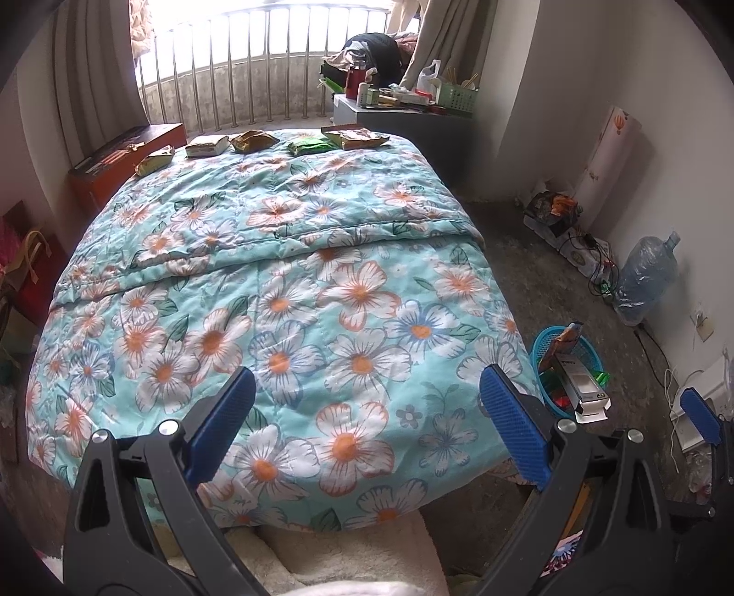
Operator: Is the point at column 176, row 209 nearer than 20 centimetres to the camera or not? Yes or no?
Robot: no
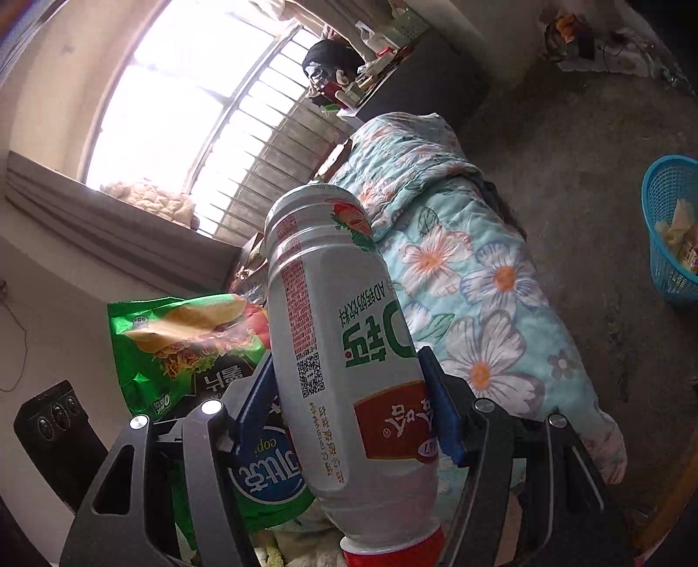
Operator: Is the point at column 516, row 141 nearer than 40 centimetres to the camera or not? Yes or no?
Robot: no
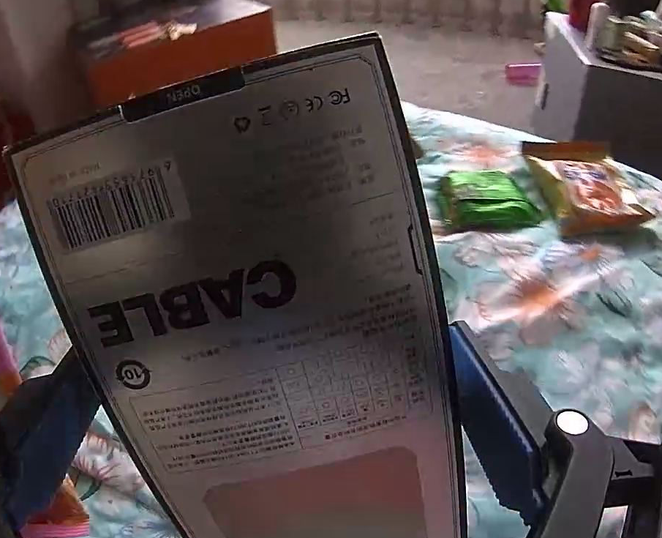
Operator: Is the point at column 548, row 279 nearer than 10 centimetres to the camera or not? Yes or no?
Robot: no
